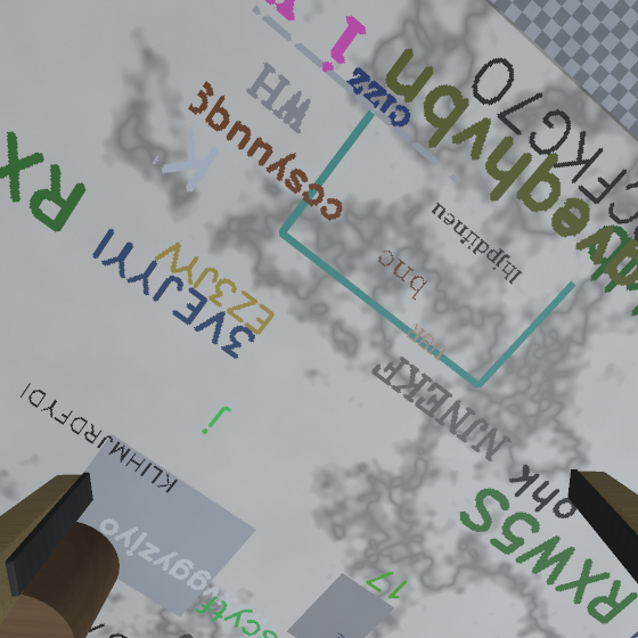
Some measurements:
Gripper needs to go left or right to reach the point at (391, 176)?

Right

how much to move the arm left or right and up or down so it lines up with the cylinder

Left 120 mm and down 115 mm

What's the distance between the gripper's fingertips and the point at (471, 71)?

180 mm

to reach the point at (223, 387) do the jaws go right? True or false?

False

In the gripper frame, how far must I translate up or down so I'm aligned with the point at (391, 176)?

Up 70 mm

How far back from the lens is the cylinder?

230 mm

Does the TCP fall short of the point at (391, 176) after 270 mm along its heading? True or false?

False

